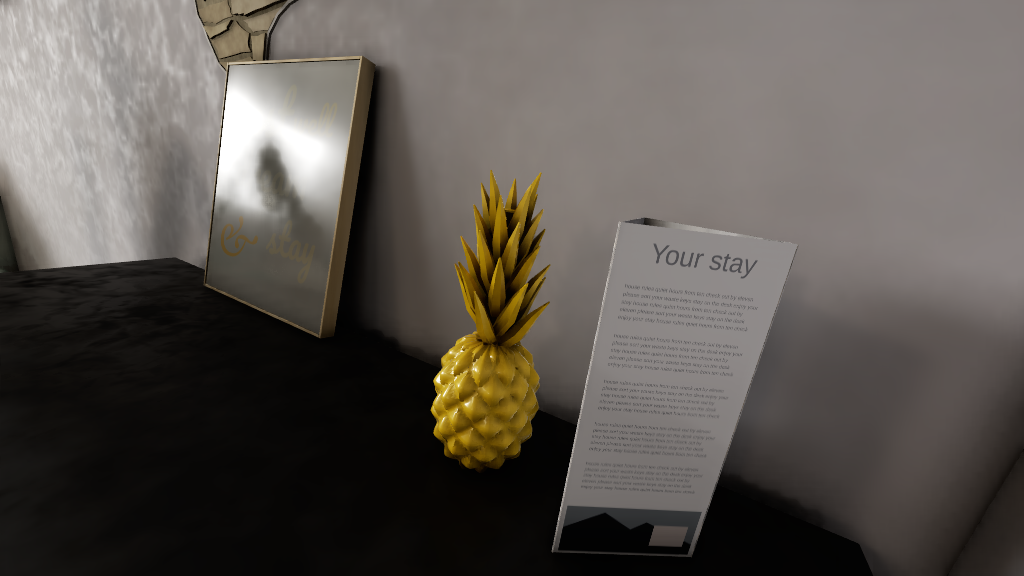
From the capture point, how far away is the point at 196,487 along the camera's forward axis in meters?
0.259

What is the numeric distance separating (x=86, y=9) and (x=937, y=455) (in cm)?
157.9

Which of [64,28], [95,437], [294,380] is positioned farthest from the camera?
[64,28]

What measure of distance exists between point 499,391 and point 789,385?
255 mm

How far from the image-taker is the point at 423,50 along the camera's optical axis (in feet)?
1.403

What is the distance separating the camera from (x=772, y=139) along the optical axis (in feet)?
0.956

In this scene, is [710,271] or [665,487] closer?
[710,271]

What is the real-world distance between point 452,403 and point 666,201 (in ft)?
0.846

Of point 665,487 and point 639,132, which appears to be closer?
point 665,487

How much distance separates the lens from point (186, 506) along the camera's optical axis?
245 mm

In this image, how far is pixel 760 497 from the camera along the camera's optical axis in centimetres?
34.4

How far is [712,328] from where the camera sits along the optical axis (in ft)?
0.676

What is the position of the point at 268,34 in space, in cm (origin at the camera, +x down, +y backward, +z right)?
(-37.8, -54.5, -36.3)

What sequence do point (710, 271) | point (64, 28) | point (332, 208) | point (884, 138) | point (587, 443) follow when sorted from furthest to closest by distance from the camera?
point (64, 28)
point (332, 208)
point (884, 138)
point (587, 443)
point (710, 271)

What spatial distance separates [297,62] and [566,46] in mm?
387

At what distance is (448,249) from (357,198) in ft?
0.567

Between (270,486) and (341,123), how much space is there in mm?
410

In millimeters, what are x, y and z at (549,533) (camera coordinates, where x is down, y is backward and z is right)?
(174, -259, 27)

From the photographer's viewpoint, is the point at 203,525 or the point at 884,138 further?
the point at 884,138

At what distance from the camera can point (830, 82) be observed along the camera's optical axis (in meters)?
0.269

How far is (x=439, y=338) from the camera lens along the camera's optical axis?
1.638 feet

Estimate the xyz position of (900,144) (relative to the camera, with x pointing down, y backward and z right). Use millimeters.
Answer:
(-102, -258, 275)

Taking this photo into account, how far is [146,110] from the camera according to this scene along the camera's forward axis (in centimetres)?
77.3
